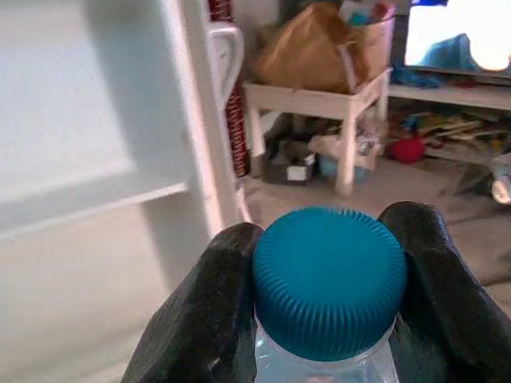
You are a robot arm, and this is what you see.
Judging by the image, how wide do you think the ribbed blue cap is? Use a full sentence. The width of the ribbed blue cap is 2.8 centimeters.
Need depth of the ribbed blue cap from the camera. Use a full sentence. Seen from the camera, the ribbed blue cap lies at a depth of 7.3 centimeters.
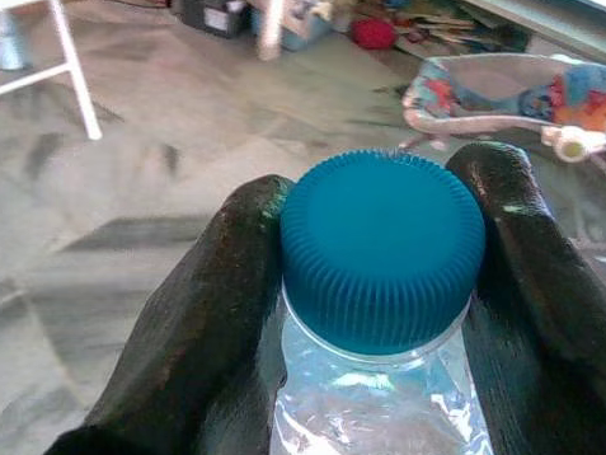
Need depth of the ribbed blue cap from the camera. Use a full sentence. Seen from the camera, the ribbed blue cap lies at a depth of 7.4 centimeters.
